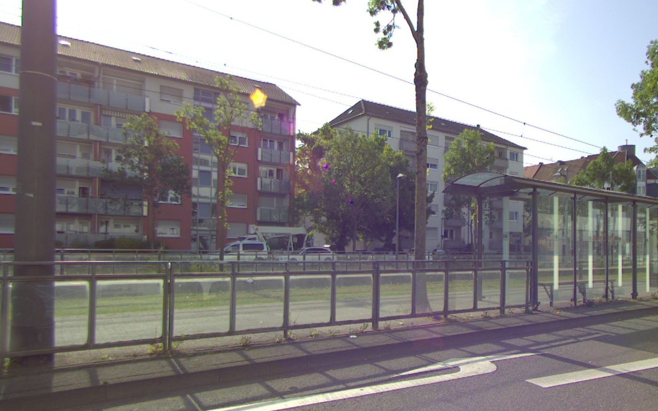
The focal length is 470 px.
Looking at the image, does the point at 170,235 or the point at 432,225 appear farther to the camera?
the point at 432,225

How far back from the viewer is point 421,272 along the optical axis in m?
8.14

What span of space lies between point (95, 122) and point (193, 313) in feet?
113

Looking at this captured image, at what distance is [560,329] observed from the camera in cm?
716

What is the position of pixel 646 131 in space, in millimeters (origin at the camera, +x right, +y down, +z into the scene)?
(11640, -2654, 16138)

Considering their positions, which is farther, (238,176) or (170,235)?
(238,176)

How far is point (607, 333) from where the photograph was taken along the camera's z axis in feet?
22.4

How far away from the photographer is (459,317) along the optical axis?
24.4ft

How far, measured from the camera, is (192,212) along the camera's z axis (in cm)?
4365

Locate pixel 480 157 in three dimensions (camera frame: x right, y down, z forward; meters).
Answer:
(7.92, -2.41, 23.77)

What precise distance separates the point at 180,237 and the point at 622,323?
120ft

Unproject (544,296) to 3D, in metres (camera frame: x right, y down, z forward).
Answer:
(4.53, 1.82, 9.25)

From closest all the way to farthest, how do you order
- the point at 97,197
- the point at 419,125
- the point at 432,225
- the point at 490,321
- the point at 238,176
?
the point at 490,321 → the point at 419,125 → the point at 97,197 → the point at 238,176 → the point at 432,225

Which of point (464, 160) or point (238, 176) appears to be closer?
point (464, 160)

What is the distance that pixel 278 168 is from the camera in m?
46.9

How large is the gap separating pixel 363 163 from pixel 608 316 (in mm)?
28109

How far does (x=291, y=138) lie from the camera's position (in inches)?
1795

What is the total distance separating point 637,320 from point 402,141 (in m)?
45.0

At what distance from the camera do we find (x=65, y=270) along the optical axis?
4885 mm

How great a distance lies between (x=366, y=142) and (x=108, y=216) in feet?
68.8

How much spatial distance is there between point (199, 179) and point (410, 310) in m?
39.4

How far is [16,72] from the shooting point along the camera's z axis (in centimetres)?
487

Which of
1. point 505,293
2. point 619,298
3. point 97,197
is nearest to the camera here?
point 505,293
